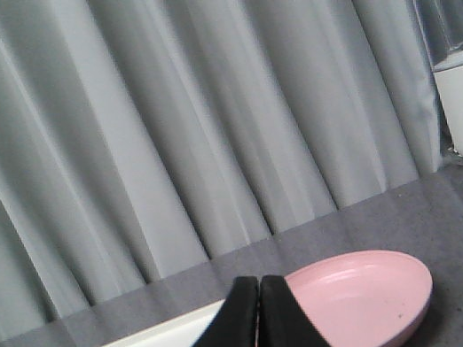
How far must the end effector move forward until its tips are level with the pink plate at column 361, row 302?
About 27 centimeters, forward only.

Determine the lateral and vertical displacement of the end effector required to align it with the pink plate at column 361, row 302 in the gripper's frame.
It's 10 centimeters to the right and 18 centimeters down.

